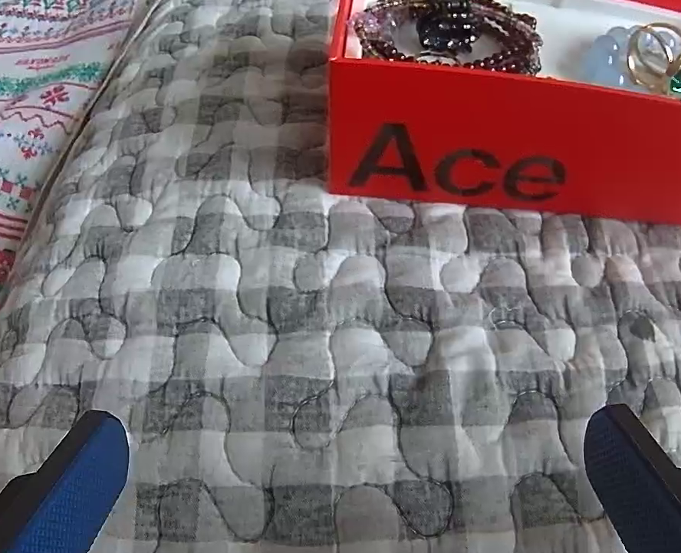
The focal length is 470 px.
- Compute the depth of the surface at (x=616, y=24) in camera coordinates. (in inches)
- 7.8 inches
- Is the surface at (x=570, y=389) further back in the scene than the surface at (x=324, y=80)? Reply YES or NO.
- NO
- Please report the distance between the lens and the surface at (x=15, y=332). (in inches)
- 6.9 inches
